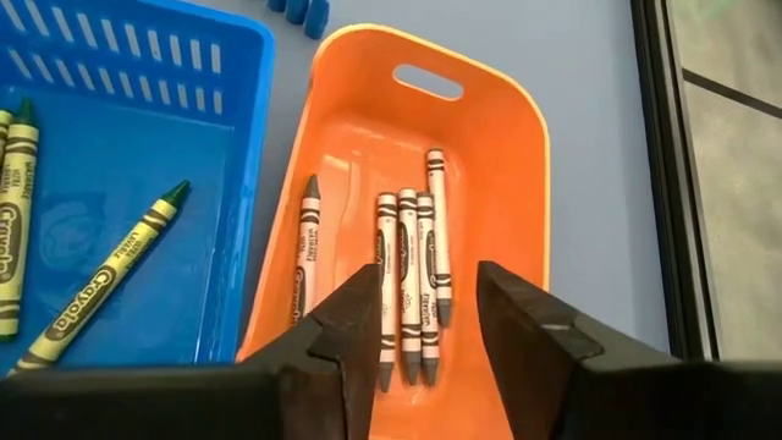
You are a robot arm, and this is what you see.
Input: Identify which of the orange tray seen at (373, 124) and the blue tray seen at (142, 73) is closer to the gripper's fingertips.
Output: The orange tray
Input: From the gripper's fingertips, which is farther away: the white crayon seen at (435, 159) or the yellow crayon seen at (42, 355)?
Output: The yellow crayon
